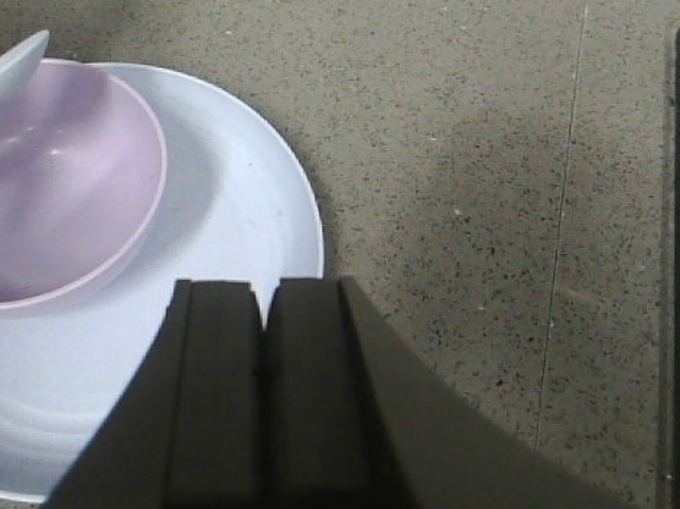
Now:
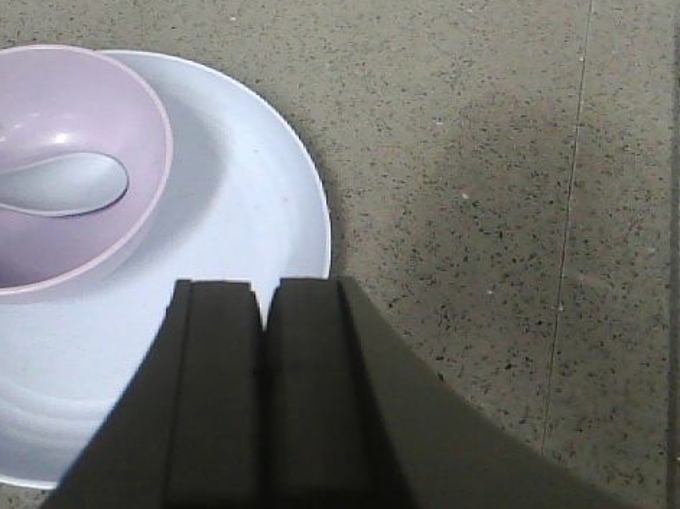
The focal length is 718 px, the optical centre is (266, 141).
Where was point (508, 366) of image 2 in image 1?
[499, 383]
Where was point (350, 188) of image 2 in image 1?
[343, 202]
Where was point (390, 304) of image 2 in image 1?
[382, 320]
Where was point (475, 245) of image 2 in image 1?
[467, 261]
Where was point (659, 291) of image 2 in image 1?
[649, 309]
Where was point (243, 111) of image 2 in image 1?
[237, 125]
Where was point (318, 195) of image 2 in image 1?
[311, 209]
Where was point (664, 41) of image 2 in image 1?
[655, 60]
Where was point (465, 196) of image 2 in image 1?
[457, 212]
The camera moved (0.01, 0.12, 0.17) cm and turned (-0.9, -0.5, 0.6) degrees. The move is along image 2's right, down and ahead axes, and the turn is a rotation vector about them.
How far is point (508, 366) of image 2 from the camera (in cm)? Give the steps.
Match in image 1: (499, 383)
Lens distortion: small
Corrected for the turn = (499, 383) rotated by (0.9, 0.5, -0.6) degrees = (507, 369)
Shift in y = 369 − 366 = 3 px, too small to triangulate
Depth ≈ 34.2 cm
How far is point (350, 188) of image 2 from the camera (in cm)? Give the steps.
Match in image 1: (343, 202)
Lens distortion: small
Corrected for the turn = (343, 202) rotated by (0.9, 0.5, -0.6) degrees = (350, 190)
Shift in y = 190 − 188 = 2 px, too small to triangulate
Depth ≈ 39.3 cm
